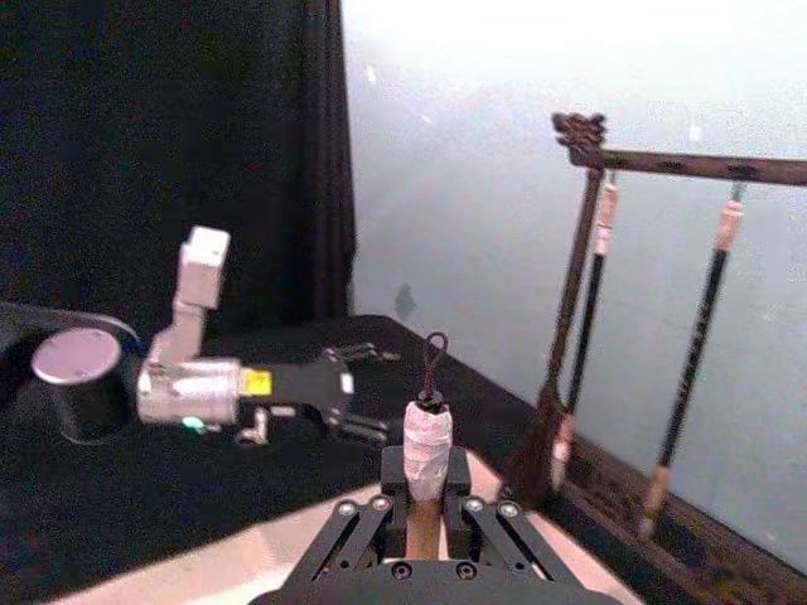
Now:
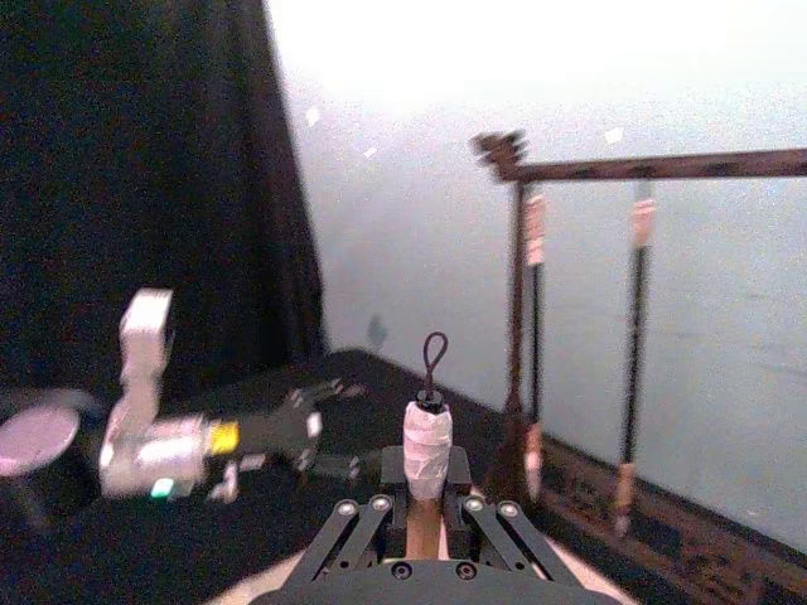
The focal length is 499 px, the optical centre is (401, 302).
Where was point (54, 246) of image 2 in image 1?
[100, 171]
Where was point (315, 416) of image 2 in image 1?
[348, 376]
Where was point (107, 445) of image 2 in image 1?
[146, 373]
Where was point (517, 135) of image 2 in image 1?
[602, 118]
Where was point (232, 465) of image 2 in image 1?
[262, 412]
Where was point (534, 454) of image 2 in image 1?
[562, 444]
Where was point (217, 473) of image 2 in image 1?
[248, 416]
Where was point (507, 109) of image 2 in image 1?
[582, 91]
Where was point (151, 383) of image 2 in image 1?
[198, 319]
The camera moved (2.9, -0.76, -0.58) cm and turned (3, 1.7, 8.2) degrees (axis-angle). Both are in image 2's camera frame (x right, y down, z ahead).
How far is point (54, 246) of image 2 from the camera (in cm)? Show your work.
Same point in image 1: (100, 171)
Lens distortion: small
With the camera's turn undone = (100, 171) rotated by (-3, -1.7, -8.2) degrees = (69, 242)
Shift in x = 69 - 54 = 15 px
Pixels from centre = 69 - 401 = -332 px
Depth = (focal length × move right - pixels from centre × move ahead) / shift = (499 × 2.9 - (-332) × (-0.58)) / 15 = (1447.1 - 192.56) / 15 = 1254.54 / 15 = 83.6 cm
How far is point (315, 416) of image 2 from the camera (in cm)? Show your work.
Same point in image 1: (348, 376)
Lens distortion: small
With the camera's turn undone = (348, 376) rotated by (-3, -1.7, -8.2) degrees = (346, 411)
Shift in x = 346 - 315 = 31 px
Pixels from centre = 346 - 401 = -55 px
Depth = (focal length × move right - pixels from centre × move ahead) / shift = (499 × 2.9 - (-55) × (-0.58)) / 31 = (1447.1 - 31.9) / 31 = 1415.2 / 31 = 45.7 cm
